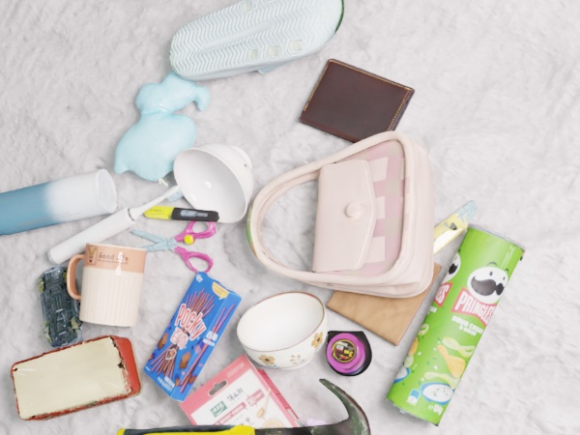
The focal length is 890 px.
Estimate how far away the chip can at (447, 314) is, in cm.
104.7
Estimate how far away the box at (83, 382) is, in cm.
120.6
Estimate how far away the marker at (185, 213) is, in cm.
120.0
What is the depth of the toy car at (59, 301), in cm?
125.2
